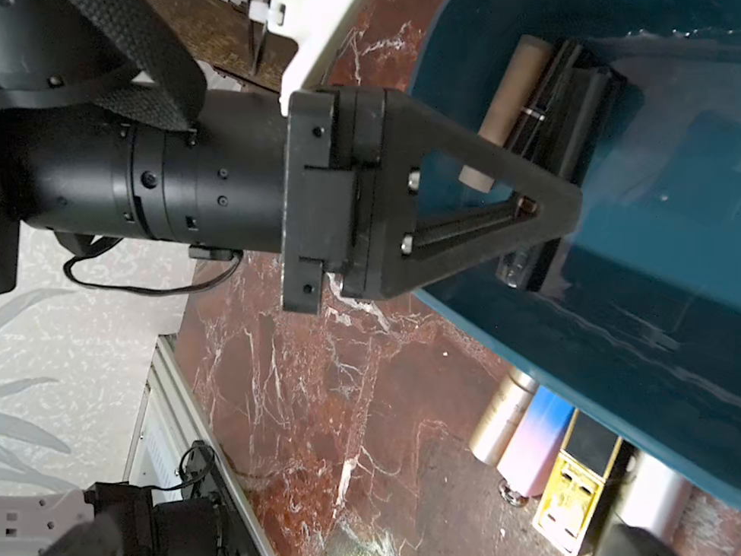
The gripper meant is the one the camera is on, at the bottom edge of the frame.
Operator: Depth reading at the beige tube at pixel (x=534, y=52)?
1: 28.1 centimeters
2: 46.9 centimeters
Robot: 1: 28.1 centimeters
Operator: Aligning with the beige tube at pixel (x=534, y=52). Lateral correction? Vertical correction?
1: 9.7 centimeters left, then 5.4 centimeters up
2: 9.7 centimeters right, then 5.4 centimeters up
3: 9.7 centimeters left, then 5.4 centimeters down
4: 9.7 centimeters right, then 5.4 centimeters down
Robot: 2: 9.7 centimeters right, then 5.4 centimeters up
